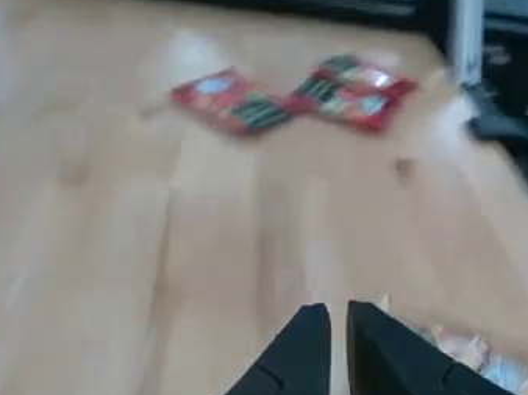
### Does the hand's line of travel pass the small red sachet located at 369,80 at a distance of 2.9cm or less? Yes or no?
no

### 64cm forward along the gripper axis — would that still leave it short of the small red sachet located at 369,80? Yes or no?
no

